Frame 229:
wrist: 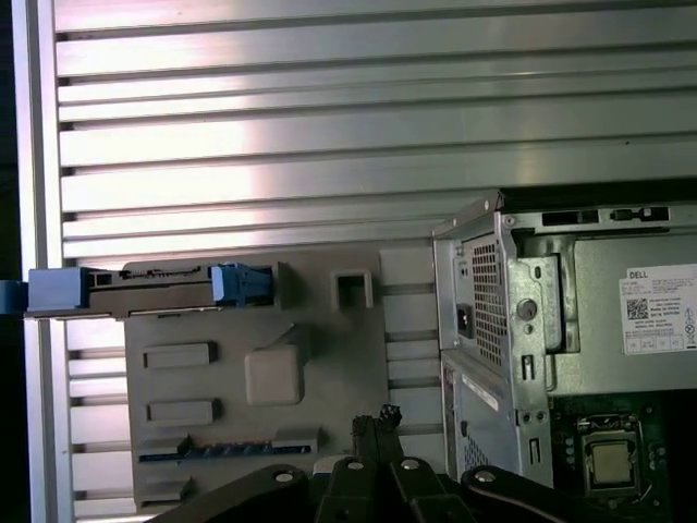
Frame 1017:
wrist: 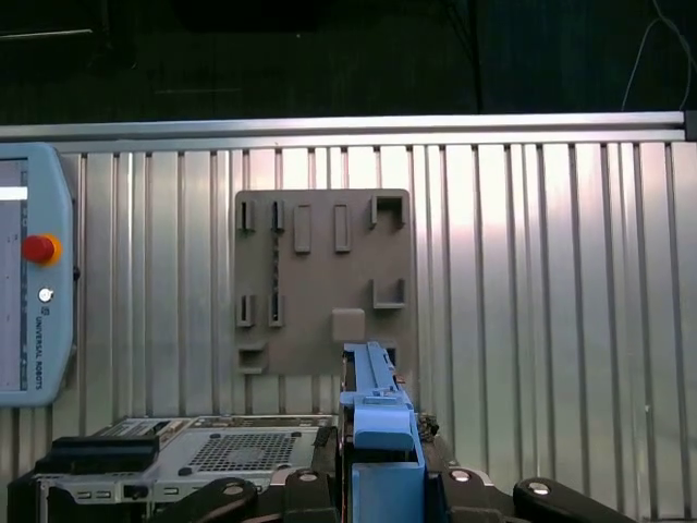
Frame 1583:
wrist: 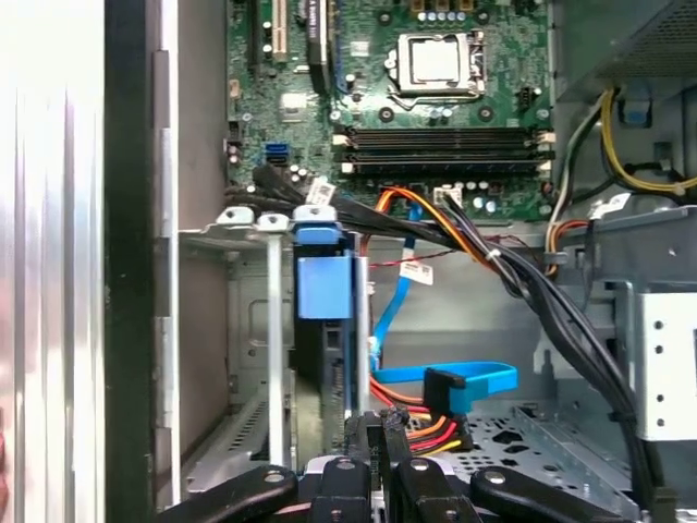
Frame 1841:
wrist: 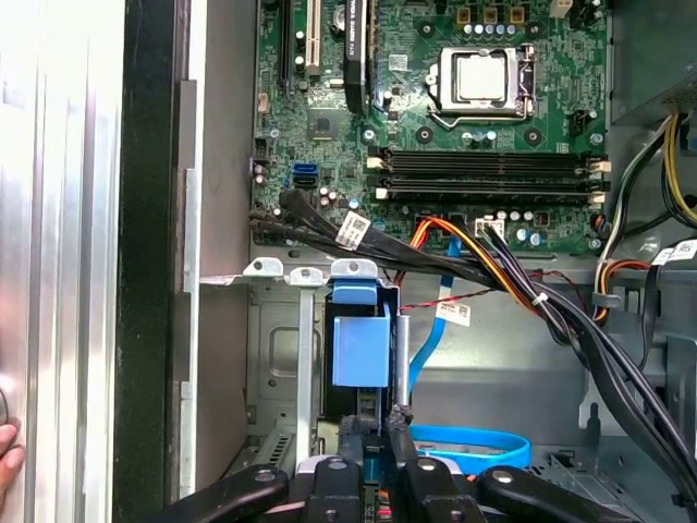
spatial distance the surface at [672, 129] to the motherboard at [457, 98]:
0.139m
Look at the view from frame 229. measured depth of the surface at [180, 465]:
0.355m
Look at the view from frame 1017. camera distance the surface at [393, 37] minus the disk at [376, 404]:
1.183m
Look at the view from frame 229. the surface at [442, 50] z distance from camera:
0.374m
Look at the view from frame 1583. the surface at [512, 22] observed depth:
0.325m
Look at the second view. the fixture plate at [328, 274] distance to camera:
0.504m
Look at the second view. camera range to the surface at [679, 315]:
0.515m
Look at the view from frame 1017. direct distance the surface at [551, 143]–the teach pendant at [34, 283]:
0.621m
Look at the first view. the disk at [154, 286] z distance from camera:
0.215m
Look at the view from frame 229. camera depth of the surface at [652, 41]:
0.374m
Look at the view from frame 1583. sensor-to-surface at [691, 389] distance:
0.175m
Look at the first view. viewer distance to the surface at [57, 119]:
0.376m
